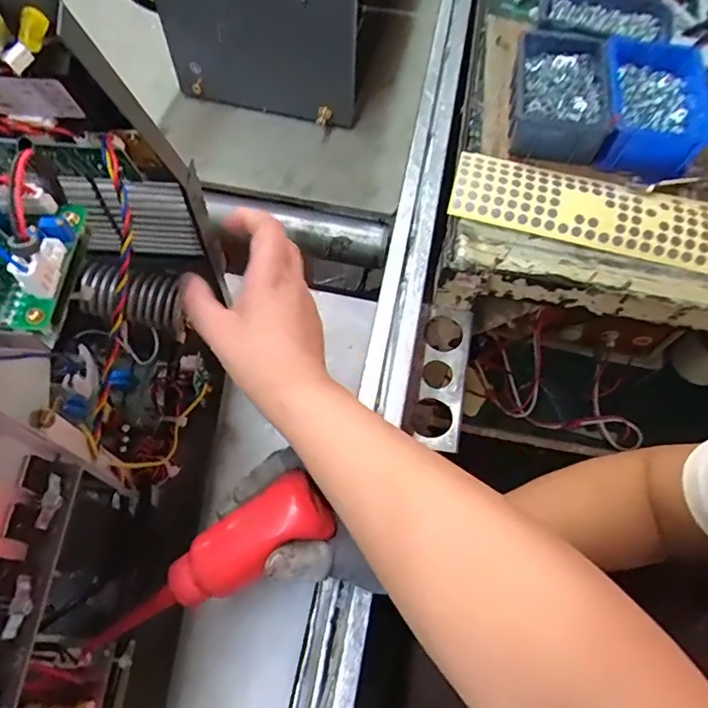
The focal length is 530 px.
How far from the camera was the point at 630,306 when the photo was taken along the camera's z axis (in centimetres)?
49.9

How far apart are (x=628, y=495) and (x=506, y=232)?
26.1cm

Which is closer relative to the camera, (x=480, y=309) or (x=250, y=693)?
(x=250, y=693)

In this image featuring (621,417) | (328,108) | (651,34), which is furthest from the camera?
(621,417)

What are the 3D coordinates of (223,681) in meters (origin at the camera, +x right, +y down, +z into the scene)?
(-0.087, 0.217, 0.349)

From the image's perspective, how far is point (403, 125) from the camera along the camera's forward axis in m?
0.593

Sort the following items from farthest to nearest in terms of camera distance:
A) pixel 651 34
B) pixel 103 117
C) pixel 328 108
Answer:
pixel 651 34, pixel 328 108, pixel 103 117

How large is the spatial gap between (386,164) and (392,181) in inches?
1.05

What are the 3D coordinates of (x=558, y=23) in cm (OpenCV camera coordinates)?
(24.8, -40.0, 63.8)

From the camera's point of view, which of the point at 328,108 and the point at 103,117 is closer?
the point at 103,117

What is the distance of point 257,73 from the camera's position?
55.1 cm

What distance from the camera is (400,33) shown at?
0.673m

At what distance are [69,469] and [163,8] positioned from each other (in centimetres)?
47.3

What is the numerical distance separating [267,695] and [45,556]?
0.602 ft

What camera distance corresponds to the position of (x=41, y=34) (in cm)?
20.8

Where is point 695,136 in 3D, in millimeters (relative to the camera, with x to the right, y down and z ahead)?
(356, -226, 548)

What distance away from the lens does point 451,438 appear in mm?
484

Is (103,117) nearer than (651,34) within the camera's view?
Yes

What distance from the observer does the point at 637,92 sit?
0.597 m

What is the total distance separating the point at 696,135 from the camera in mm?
551

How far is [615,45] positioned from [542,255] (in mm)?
314

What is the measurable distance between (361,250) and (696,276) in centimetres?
32.5

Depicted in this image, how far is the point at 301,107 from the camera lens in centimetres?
57.4
